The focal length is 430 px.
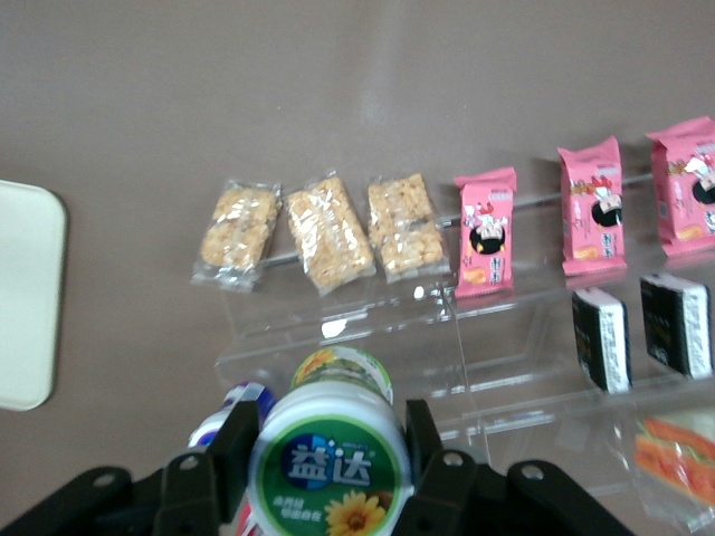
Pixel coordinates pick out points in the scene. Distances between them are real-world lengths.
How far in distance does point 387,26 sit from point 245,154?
0.664ft

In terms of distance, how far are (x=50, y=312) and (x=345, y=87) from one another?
426 millimetres

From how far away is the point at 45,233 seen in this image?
48.7 cm

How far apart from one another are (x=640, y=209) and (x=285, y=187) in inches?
15.10

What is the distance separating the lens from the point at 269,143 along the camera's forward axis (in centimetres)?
46.8

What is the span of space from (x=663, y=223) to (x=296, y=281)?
0.382m

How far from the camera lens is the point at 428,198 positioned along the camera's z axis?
44.2cm

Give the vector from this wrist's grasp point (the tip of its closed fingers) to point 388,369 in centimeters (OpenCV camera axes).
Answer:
(3.9, 6.1, 33.7)

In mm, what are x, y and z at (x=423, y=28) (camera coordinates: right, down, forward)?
(64, -252, 447)

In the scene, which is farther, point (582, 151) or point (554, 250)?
point (554, 250)

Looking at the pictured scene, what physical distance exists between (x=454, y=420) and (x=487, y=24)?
1.414 ft

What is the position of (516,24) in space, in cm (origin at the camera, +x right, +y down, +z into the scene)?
(16.0, -25.5, 44.3)

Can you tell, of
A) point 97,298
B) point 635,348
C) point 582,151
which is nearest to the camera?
point 582,151

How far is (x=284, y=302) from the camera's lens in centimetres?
48.9

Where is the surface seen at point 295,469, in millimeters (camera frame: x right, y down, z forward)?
(-21, 63, 134)

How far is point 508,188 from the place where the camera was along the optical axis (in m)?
0.401

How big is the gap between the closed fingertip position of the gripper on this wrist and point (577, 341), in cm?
30.8

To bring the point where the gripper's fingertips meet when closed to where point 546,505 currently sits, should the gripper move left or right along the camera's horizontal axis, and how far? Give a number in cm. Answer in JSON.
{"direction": "right", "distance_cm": 4.8}

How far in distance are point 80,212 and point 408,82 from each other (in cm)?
39.3

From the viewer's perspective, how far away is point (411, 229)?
0.433 meters

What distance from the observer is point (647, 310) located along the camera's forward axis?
1.237 feet

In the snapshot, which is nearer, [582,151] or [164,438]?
[582,151]

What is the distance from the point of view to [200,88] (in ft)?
1.519

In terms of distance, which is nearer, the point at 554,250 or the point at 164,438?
the point at 554,250

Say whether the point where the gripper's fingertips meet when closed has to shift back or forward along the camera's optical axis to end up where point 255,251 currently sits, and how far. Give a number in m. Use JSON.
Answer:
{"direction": "forward", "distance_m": 0.290}

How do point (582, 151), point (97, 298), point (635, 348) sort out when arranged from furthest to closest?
point (97, 298), point (635, 348), point (582, 151)

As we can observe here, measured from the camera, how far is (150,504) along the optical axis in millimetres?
96
